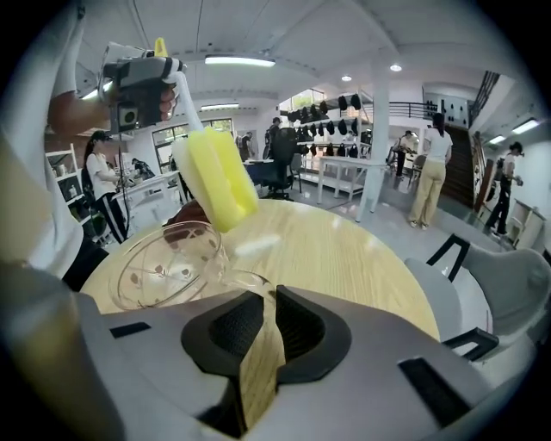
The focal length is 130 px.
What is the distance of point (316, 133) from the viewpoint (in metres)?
2.389

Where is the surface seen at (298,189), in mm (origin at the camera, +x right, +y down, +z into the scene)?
(552, -707, 2808)

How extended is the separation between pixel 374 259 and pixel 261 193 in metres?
2.420

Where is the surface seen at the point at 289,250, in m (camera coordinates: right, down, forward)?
(0.027, 0.046, 0.210)

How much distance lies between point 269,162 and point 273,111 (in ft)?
13.015

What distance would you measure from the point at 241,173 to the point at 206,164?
31mm

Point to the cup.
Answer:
(167,263)

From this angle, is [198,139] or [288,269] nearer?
[198,139]

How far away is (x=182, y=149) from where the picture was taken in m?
0.081

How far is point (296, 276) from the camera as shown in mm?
163

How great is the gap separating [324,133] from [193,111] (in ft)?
9.623

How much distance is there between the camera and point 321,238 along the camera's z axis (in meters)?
0.230

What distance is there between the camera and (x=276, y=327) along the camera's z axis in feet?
0.355

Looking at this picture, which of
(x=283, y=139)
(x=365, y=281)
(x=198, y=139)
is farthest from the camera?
(x=283, y=139)

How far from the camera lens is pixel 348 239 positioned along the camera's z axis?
21.9 centimetres

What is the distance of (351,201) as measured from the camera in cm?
213.5

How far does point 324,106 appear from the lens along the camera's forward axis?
190.5cm

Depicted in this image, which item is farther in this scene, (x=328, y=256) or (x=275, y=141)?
(x=275, y=141)
